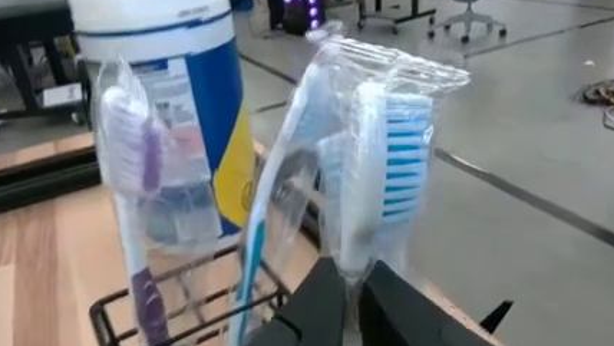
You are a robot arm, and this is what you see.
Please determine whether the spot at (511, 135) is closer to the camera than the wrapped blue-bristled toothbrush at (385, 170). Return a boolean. false
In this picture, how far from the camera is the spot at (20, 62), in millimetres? About 3224 millimetres from the camera.
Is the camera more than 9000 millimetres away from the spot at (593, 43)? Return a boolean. false
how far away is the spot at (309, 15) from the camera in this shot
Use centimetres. 477.1 centimetres or so.
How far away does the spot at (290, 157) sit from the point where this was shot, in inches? The spot at (290, 157) sits about 7.4 inches away.
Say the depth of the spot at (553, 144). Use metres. Maybe 2.392 metres.
